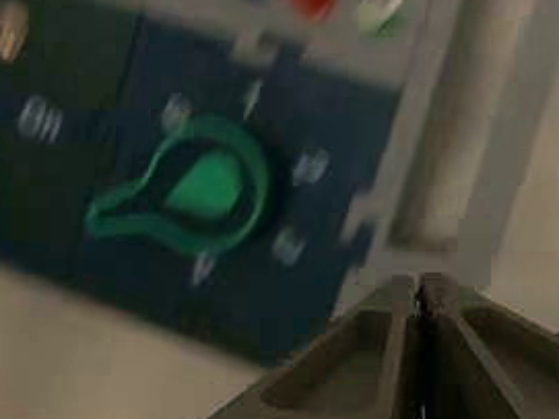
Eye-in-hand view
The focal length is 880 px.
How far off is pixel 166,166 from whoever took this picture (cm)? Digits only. 29.9
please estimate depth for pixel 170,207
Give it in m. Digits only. 0.299
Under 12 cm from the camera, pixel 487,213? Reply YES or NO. NO.
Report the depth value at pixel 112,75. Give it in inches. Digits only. 12.7
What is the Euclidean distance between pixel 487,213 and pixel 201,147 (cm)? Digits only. 9.8
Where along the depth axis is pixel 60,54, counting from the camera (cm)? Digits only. 32.9
